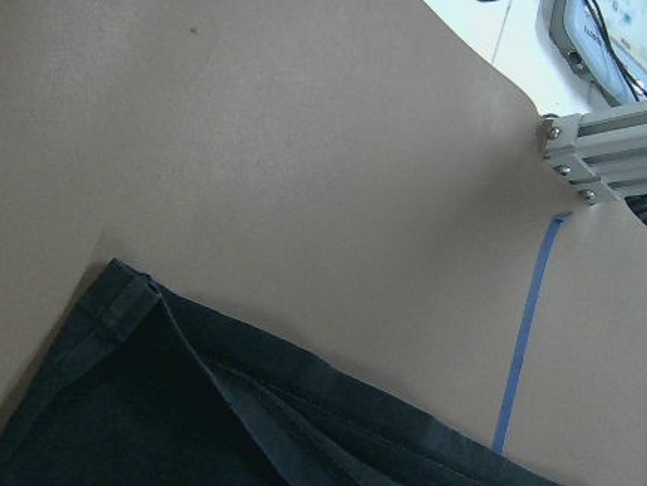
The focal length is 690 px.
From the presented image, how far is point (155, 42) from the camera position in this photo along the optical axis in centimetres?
29.9

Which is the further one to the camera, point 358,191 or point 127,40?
point 358,191

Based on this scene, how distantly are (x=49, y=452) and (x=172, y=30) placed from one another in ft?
0.600

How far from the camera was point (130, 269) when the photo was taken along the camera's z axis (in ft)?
0.923

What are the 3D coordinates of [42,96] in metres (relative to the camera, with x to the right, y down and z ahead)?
(-0.111, -0.058, 0.266)

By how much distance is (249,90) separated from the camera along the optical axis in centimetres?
32.9

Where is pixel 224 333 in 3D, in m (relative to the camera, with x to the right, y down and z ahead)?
(-0.044, 0.040, 0.307)

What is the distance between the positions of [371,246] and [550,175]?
0.171m

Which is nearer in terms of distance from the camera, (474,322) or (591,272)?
(474,322)

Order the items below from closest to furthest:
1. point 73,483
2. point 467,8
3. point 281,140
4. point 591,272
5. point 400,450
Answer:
1. point 73,483
2. point 281,140
3. point 400,450
4. point 591,272
5. point 467,8

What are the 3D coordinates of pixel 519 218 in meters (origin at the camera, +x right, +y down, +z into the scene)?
(0.126, -0.016, 0.454)

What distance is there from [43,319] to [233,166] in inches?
4.29

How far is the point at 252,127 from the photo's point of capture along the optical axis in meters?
0.329

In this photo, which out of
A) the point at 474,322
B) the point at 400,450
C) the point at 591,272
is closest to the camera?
the point at 400,450

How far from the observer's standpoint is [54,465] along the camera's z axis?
261mm

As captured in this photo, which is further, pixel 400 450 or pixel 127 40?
pixel 400 450

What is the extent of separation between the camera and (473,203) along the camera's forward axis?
0.427m

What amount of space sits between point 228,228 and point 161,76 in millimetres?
75

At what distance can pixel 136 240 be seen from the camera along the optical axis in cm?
28.8

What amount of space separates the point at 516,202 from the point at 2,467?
333 millimetres

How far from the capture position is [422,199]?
40.0 cm

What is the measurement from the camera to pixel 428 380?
39.2 centimetres

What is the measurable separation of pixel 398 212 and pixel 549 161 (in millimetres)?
142
